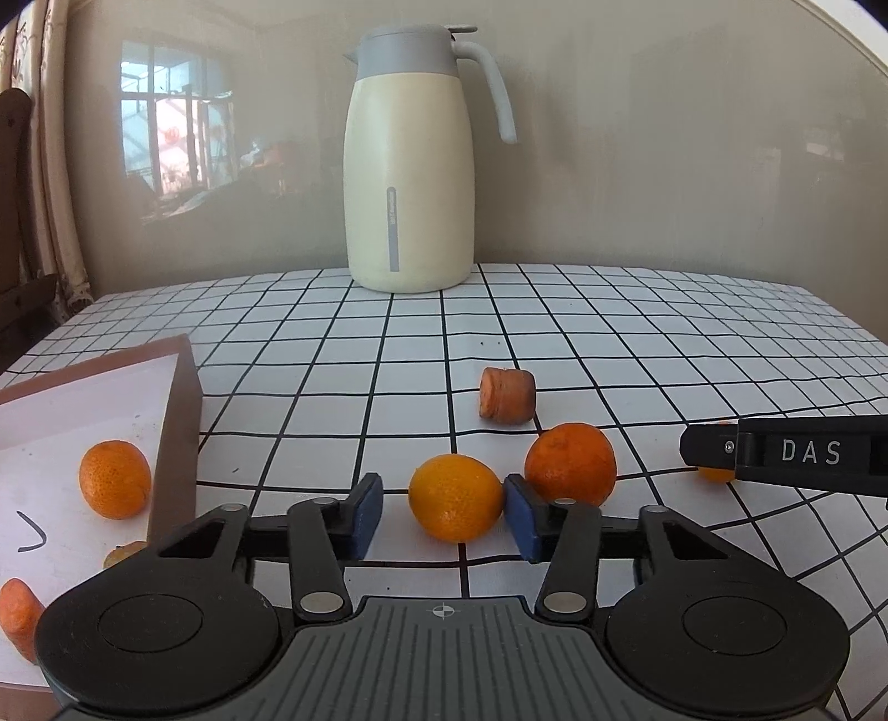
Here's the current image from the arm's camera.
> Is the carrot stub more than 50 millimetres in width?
nope
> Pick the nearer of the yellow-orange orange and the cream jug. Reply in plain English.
The yellow-orange orange is closer.
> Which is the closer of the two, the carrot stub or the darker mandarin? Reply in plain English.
The darker mandarin sits closer.
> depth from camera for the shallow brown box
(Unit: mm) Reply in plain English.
It's 157 millimetres away.
